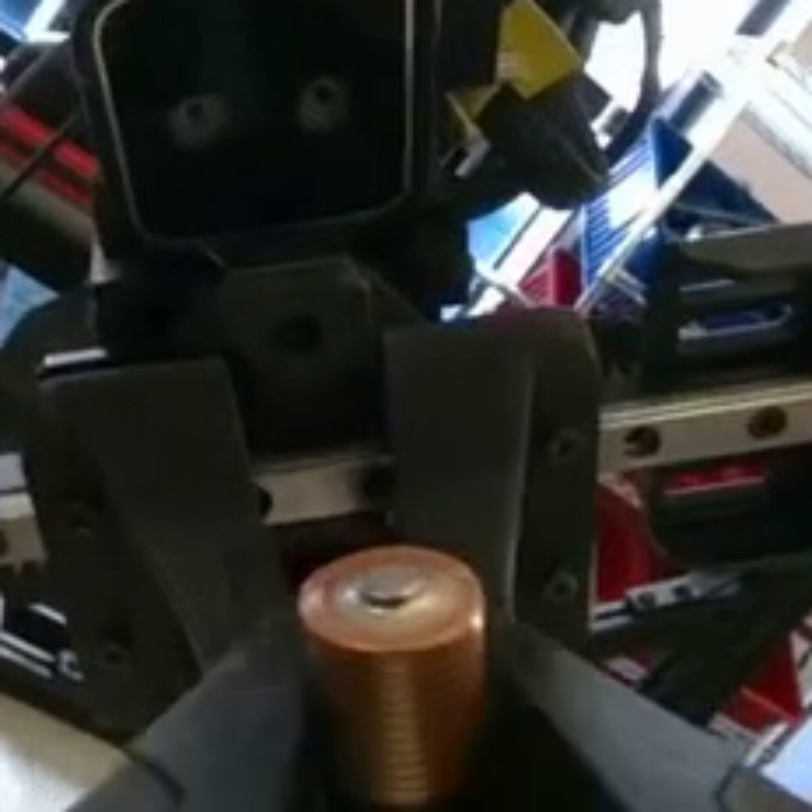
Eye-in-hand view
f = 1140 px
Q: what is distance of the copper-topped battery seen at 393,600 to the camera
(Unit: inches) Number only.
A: 3
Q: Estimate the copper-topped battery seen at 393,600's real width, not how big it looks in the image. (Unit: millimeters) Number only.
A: 12
